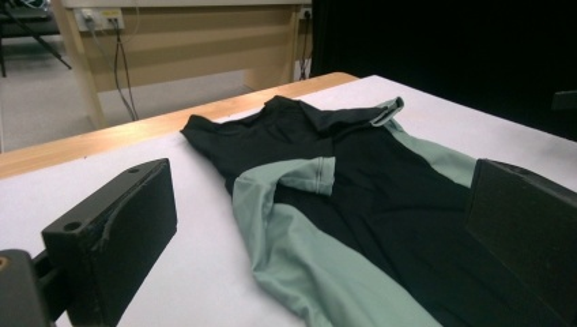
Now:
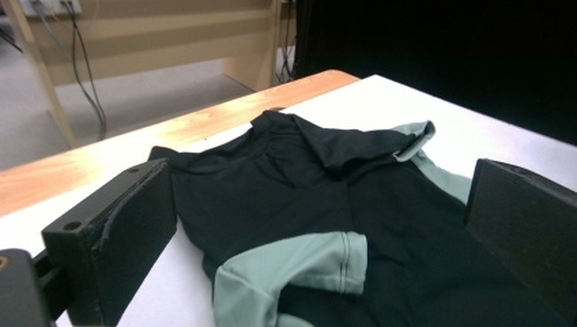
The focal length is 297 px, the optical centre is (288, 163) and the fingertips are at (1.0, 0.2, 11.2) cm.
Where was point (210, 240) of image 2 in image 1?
[231, 165]
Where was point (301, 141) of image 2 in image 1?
[303, 117]
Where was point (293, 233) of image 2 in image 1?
[287, 158]
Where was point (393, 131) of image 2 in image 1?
[374, 108]
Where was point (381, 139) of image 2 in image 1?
[363, 112]
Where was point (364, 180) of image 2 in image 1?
[346, 139]
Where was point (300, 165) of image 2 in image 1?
[300, 133]
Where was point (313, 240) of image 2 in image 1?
[300, 161]
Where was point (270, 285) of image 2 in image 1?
[269, 180]
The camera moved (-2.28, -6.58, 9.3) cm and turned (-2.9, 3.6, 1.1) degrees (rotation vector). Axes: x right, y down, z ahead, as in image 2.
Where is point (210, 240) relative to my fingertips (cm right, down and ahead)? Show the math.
In image 1: (231, 165)
Lens distortion: small
Corrected for the turn = (231, 165) rotated by (2.9, -3.6, -1.1) degrees = (211, 151)
Parallax in y = 151 - 240 = -89 px
Pixels from centre = 151 - 163 = -12 px
Depth = (focal length * move down - pixels from centre * move ahead) / parallax = (297 * (-6.58) - (-12) * 9.3) / (-89) = (-1954.26 - (-111.6)) / (-89) = -1842.66 / (-89) = 20.7 cm
Right of the camera = (x - centre x) * depth / focal length = (210 - 288) * 20.7 / 297 = -5.4 cm
Down from the camera = (y - centre y) * depth / focal length = (240 - 163) * 20.7 / 297 = 5.4 cm
From the fingertips = (right, down, depth) - fingertips = (-5.4, 5.4, 20.7) - (1.0, 0.2, 11.2) = (-6.4, 5.2, 9.5) cm
Would the fingertips close on that exact spot? no
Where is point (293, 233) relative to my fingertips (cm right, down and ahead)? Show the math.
In image 1: (287, 158)
Lens distortion: small
Corrected for the turn = (287, 158) rotated by (2.9, -3.6, -1.1) degrees = (268, 143)
Parallax in y = 143 - 233 = -90 px
Pixels from centre = 143 - 163 = -20 px
Depth = (focal length * move down - pixels from centre * move ahead) / parallax = (297 * (-6.58) - (-20) * 9.3) / (-90) = (-1954.26 - (-186)) / (-90) = -1768.26 / (-90) = 19.6 cm
Right of the camera = (x - centre x) * depth / focal length = (293 - 288) * 19.6 / 297 = 0.3 cm
Down from the camera = (y - centre y) * depth / focal length = (233 - 163) * 19.6 / 297 = 4.6 cm
From the fingertips = (right, down, depth) - fingertips = (0.3, 4.6, 19.6) - (1.0, 0.2, 11.2) = (-0.7, 4.4, 8.4) cm
Would the fingertips close on that exact spot? no
